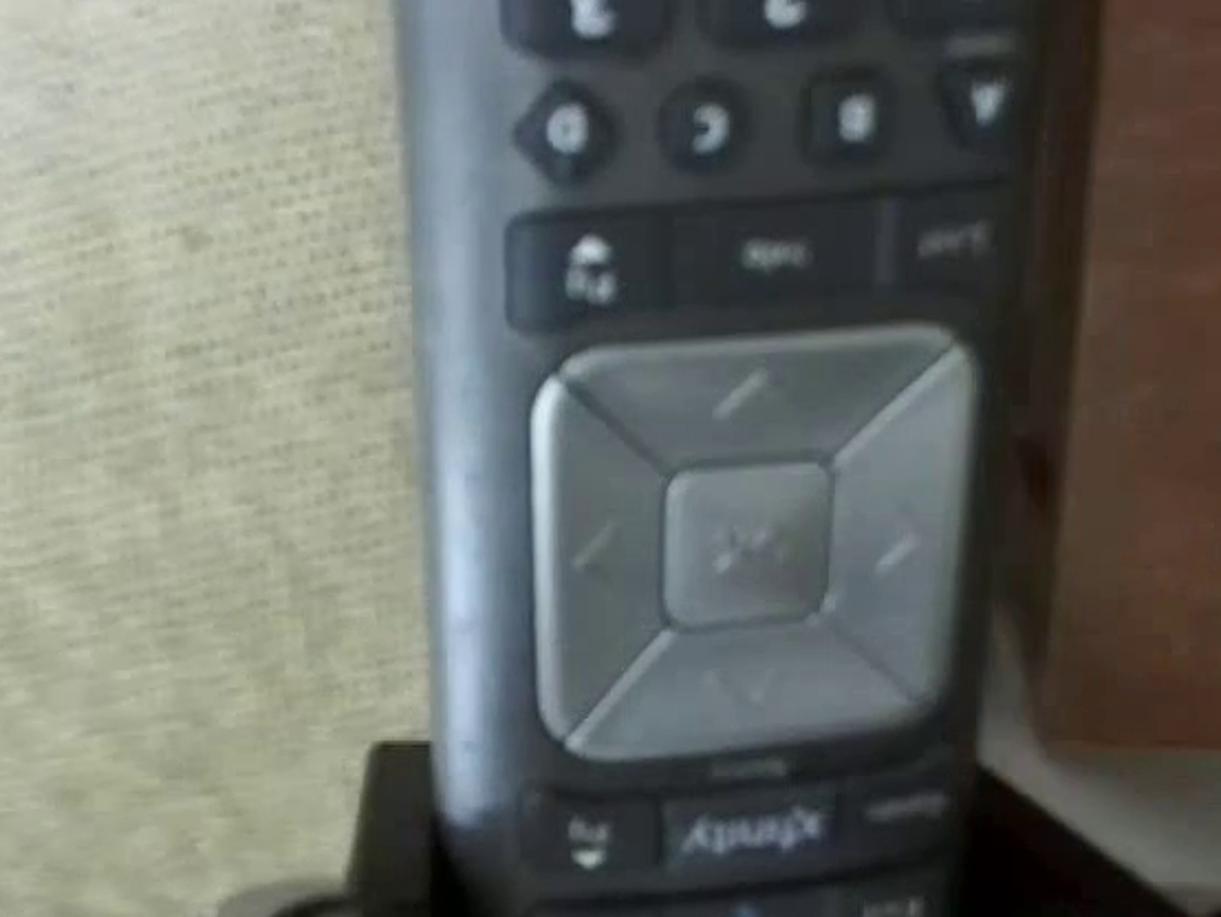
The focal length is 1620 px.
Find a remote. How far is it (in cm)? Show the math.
Location: (752, 552)
Endpoints: (428, 506), (988, 506)
Size in the image = 988 - 428 = 560 px
Actual size: about 4.7 cm
Depth = focal length * actual size / size in the image = 1620 * 4.7 / 560 = 13.6 cm
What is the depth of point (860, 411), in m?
0.13
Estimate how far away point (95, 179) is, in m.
0.30
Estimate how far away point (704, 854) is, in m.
0.15
